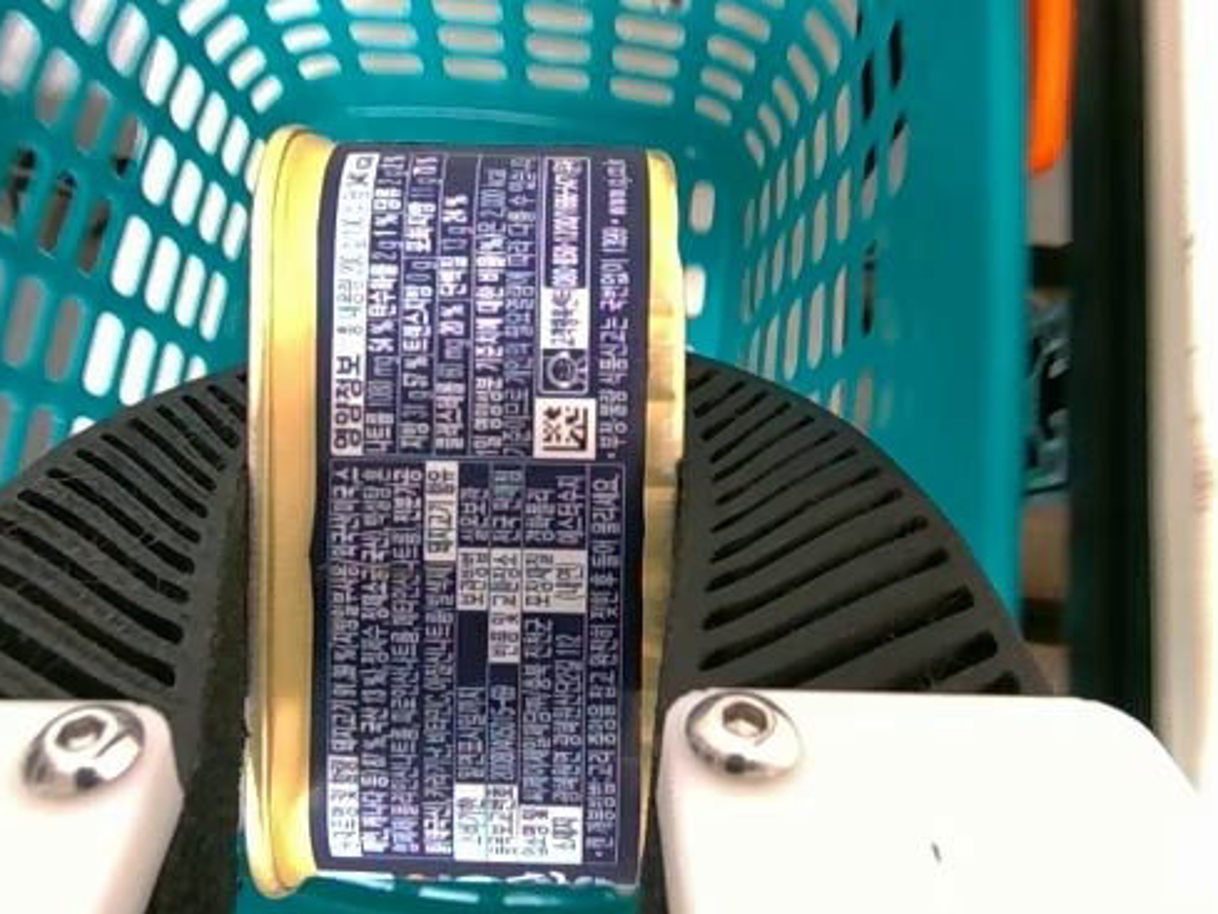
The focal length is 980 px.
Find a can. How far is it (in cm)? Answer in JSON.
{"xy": [467, 329], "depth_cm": 10.6}
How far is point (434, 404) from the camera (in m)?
0.106
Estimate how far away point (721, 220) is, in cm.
40.6
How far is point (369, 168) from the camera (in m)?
0.109
